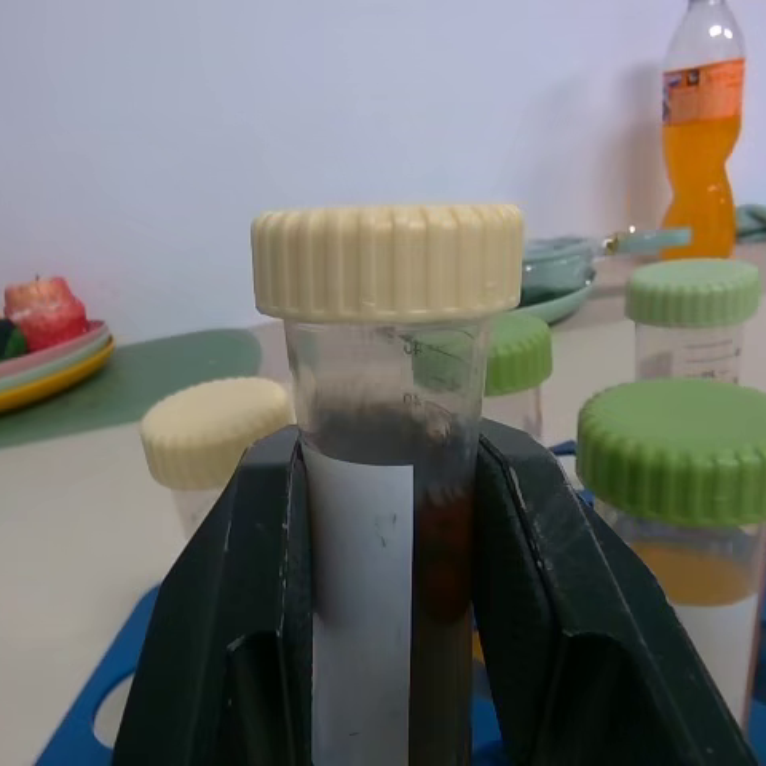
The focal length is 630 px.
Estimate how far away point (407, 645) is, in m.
0.080
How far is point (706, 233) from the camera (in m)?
0.558
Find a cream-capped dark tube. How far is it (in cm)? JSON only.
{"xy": [375, 288], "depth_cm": 6.8}
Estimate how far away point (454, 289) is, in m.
0.069
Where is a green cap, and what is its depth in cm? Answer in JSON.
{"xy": [677, 450], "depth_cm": 9.2}
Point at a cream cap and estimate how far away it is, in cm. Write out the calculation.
Location: (399, 264)
Edges: (254, 267), (521, 262)
Apparent span = sqrt((521 - 254)^2 + (267 - 262)^2) = 267 px
True span ≈ 3.1 cm
Distance from the camera = focal length * true span / apparent span = 630 * 3.1 / 267 = 7.3 cm
